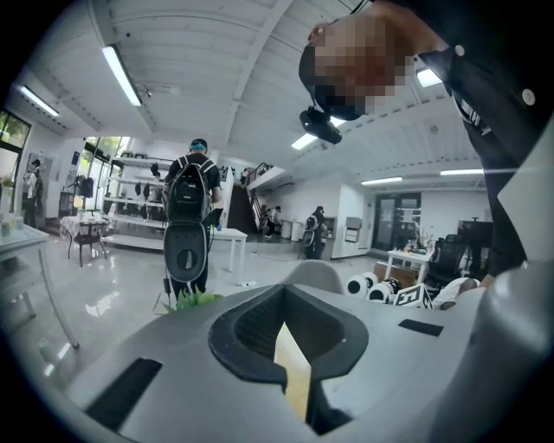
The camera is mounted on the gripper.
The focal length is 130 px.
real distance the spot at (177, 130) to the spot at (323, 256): 16.8 feet
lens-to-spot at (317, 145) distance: 9.1 feet
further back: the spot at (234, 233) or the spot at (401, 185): The spot at (401, 185)
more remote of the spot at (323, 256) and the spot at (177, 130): The spot at (323, 256)
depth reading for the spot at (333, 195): 12.4 feet
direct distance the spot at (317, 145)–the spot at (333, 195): 5.2 feet
